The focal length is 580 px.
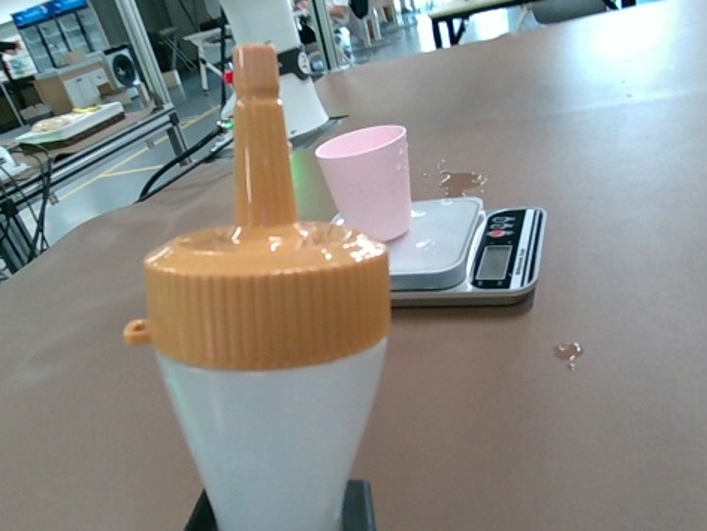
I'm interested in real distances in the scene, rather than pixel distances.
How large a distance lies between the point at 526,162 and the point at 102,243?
22.67 inches

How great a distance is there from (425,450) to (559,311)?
0.521 ft

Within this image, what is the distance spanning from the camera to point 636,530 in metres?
0.260

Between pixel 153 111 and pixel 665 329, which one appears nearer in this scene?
pixel 665 329

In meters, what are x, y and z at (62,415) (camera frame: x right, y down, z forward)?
(-0.234, 0.120, 0.446)

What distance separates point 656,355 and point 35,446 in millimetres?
437

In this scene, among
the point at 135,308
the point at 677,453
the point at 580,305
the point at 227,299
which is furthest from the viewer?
the point at 135,308

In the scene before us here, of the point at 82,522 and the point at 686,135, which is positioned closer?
the point at 82,522

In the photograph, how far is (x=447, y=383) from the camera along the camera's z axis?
0.378 m

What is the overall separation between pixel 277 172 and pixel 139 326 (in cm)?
4.1

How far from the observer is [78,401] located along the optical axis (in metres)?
0.459

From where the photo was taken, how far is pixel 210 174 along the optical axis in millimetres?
997

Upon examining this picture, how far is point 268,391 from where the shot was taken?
0.101 m

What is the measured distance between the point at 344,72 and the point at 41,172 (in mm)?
860

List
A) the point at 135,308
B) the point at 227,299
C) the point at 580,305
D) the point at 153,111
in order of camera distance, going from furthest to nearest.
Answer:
the point at 153,111, the point at 135,308, the point at 580,305, the point at 227,299

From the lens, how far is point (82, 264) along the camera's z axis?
746mm

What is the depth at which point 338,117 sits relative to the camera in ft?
3.798

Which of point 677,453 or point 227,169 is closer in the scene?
point 677,453

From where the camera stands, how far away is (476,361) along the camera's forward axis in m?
0.393

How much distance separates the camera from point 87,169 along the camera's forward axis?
1678mm

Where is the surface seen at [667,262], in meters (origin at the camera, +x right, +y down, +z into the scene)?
(0.238, -0.002, 0.447)

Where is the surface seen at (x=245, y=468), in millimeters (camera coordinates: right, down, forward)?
(-21, 40, 110)

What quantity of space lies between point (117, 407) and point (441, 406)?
0.829 ft
